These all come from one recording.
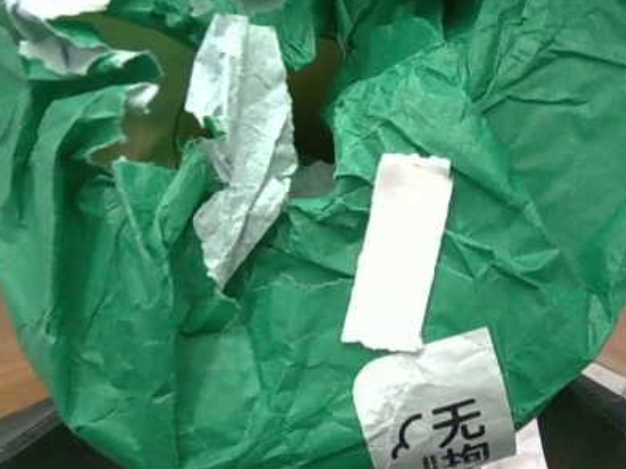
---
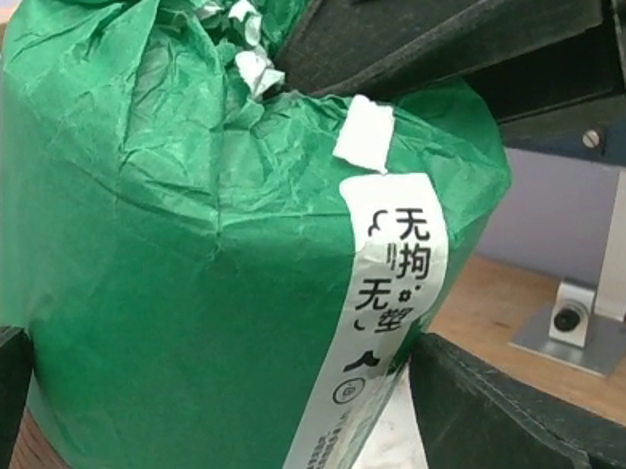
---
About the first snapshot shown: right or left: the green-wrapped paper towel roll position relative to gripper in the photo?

left

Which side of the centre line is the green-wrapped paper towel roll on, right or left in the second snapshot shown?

left

